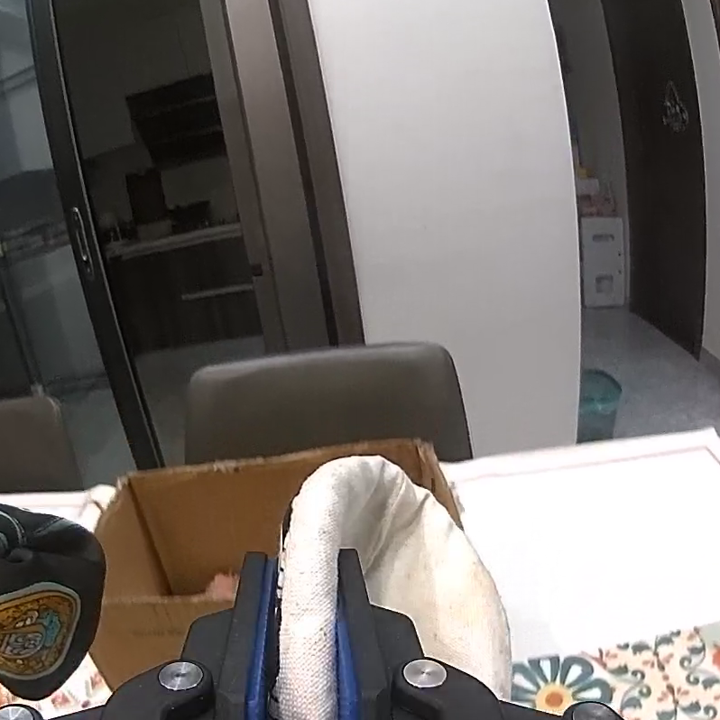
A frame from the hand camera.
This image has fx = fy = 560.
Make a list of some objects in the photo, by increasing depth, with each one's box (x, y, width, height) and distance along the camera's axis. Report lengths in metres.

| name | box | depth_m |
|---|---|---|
| cardboard box | [90, 439, 370, 248] | 0.434 |
| gray leather chair | [185, 343, 287, 120] | 0.724 |
| teal trash bin | [577, 369, 46, 74] | 1.661 |

